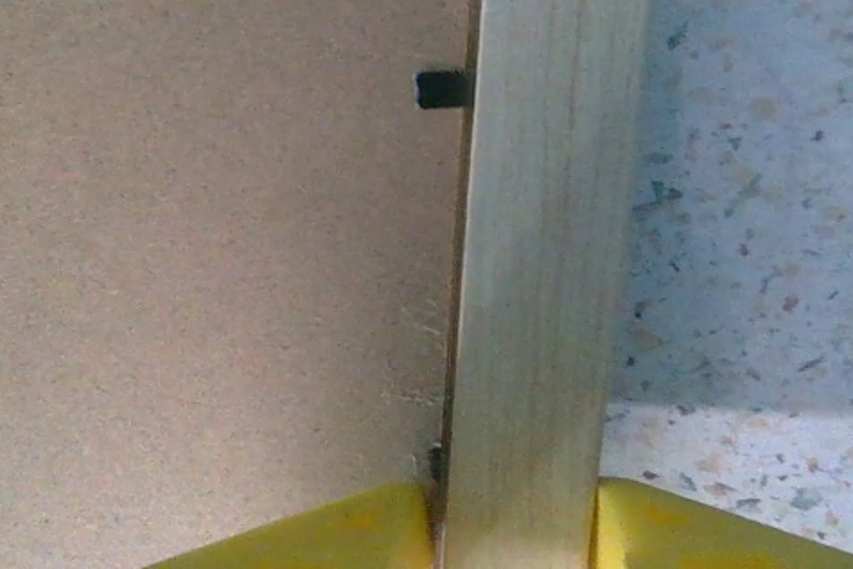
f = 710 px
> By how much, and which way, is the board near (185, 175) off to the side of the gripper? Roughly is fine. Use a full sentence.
Taken left-right from the claw, the board near (185, 175) is located 0.05 meters to the left.
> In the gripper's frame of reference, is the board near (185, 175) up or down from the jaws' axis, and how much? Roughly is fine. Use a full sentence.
In the wrist camera image, the vertical offset of the board near (185, 175) from the gripper's pointing line is 0.04 meters up.
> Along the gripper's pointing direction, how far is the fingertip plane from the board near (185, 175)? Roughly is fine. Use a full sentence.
The forward distance from the fingertips along the gripper's pointing direction to the board near (185, 175) is 0.03 meters.
